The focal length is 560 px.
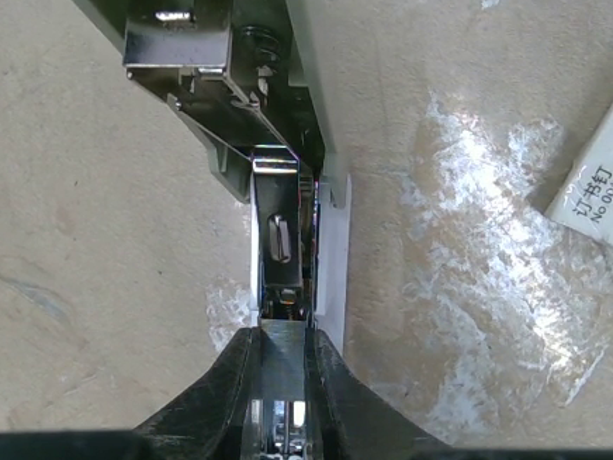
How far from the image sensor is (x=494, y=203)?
6.47 inches

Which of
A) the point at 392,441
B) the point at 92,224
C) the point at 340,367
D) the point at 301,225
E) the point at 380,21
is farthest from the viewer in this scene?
the point at 92,224

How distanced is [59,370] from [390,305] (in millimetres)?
123

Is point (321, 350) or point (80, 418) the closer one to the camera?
point (321, 350)

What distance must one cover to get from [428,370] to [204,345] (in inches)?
2.95

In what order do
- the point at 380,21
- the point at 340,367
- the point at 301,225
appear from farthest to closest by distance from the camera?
the point at 380,21 > the point at 301,225 > the point at 340,367

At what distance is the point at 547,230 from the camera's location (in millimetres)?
163

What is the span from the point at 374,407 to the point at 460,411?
3.93 inches

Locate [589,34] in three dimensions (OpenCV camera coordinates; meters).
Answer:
(0.076, -0.052, 0.154)

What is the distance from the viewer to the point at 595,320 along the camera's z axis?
0.541ft

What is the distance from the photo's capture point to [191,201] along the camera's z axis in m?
0.18

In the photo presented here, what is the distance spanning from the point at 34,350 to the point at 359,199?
131 millimetres

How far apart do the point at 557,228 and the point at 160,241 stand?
0.12m

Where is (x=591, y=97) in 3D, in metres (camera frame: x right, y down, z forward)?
(0.078, -0.036, 0.156)

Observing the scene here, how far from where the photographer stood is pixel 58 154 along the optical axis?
7.22 inches

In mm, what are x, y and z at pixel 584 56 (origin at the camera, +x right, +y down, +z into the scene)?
(75, -46, 155)

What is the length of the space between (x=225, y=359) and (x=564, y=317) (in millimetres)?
108

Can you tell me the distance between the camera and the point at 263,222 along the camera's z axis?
133 millimetres

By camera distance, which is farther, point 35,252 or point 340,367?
point 35,252

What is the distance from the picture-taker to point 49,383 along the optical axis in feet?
0.65

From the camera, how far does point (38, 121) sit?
0.599 ft

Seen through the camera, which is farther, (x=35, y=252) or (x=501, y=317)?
(x=35, y=252)

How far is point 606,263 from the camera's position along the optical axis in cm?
16.2
